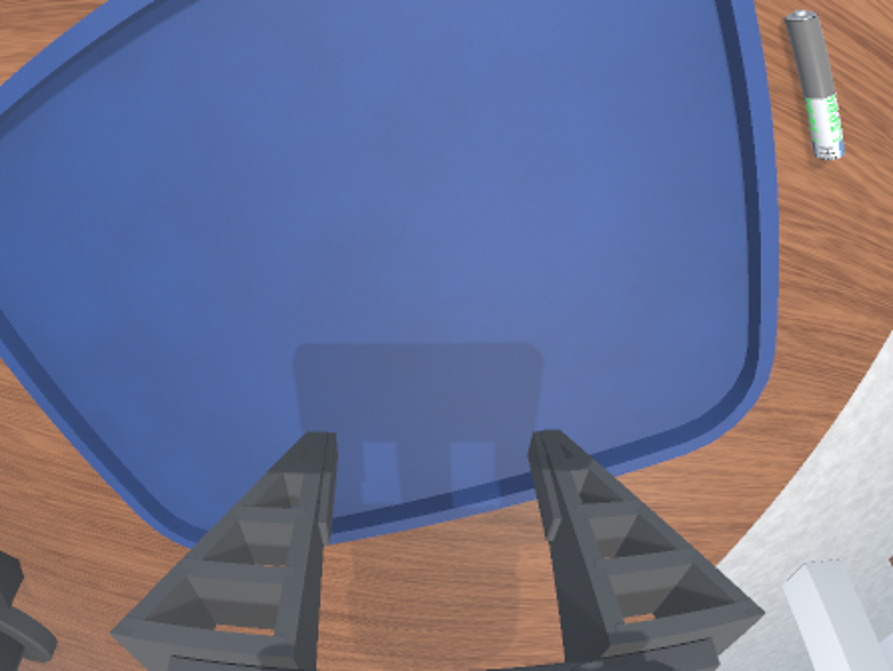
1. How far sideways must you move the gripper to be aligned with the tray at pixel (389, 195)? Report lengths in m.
Left: 0.010 m.
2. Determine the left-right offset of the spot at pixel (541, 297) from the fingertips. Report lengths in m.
Right: 0.035 m.
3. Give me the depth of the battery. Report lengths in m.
Approximately 0.107 m.
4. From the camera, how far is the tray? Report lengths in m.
Approximately 0.140 m.
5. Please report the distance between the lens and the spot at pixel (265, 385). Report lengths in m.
Approximately 0.178 m.
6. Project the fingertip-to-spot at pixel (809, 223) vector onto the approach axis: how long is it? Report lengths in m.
Approximately 0.055 m.
